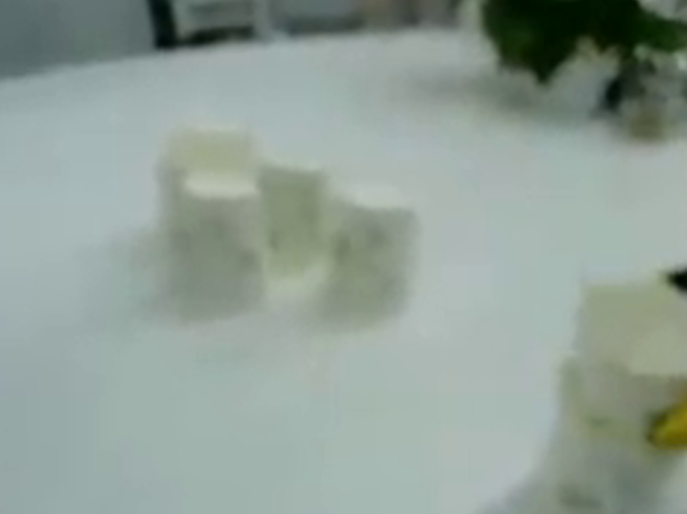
What would you say the width of the white paper cup at pixel <369, 217> is?

53 mm

depth of the white paper cup at pixel <369, 217>

388 mm

